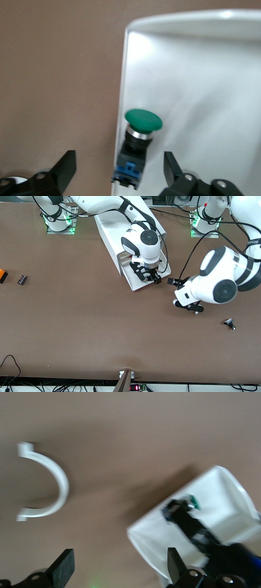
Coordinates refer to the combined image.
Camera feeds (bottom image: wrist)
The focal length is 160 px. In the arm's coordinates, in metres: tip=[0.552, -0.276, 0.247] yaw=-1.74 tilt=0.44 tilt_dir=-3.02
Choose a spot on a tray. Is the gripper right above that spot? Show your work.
Tray: pixel (228, 506)
Where the gripper would land: (112, 467)
Offset right in the image ≈ 0.293 m
Offset up in the image ≈ -0.106 m
Image right, in the arm's axes = (cos(yaw), sin(yaw)) = (cos(-1.74), sin(-1.74)) = (-0.168, -0.986)
Image up, in the arm's axes = (-sin(yaw), cos(yaw)) = (0.986, -0.168)
Move = offset right × image right + offset up × image up = 0.293 × (-0.168, -0.986) + (-0.106) × (0.986, -0.168) = (-0.154, -0.271) m
Goal = tip + move = (0.552, -0.276) + (-0.154, -0.271) = (0.398, -0.547) m
Distance to move = √((-0.154)² + (-0.271)²) = 0.312 m
Lined up (within 0.02 m)? 0.312 ≥ 0.02, so no
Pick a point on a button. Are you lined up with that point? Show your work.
Button: pixel (192, 502)
Where the gripper would land: (112, 467)
Offset right in the image ≈ 0.165 m
Offset up in the image ≈ -0.057 m
Image right, in the arm's axes = (cos(yaw), sin(yaw)) = (cos(-1.74), sin(-1.74)) = (-0.168, -0.986)
Image up, in the arm's axes = (-sin(yaw), cos(yaw)) = (0.986, -0.168)
Move = offset right × image right + offset up × image up = 0.165 × (-0.168, -0.986) + (-0.057) × (0.986, -0.168) = (-0.084, -0.153) m
Goal = tip + move = (0.552, -0.276) + (-0.084, -0.153) = (0.468, -0.429) m
Distance to move = √((-0.084)² + (-0.153)²) = 0.175 m
Lined up (within 0.02 m)? 0.175 ≥ 0.02, so no
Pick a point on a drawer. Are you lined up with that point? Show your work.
Drawer: pixel (163, 535)
Where the gripper would land: (112, 467)
Offset right in the image ≈ 0.141 m
Offset up in the image ≈ -0.229 m
Image right, in the arm's axes = (cos(yaw), sin(yaw)) = (cos(-1.74), sin(-1.74)) = (-0.168, -0.986)
Image up, in the arm's axes = (-sin(yaw), cos(yaw)) = (0.986, -0.168)
Move = offset right × image right + offset up × image up = 0.141 × (-0.168, -0.986) + (-0.229) × (0.986, -0.168) = (-0.249, -0.101) m
Goal = tip + move = (0.552, -0.276) + (-0.249, -0.101) = (0.303, -0.377) m
Distance to move = √((-0.249)² + (-0.101)²) = 0.269 m
Lined up (within 0.02 m)? 0.269 ≥ 0.02, so no
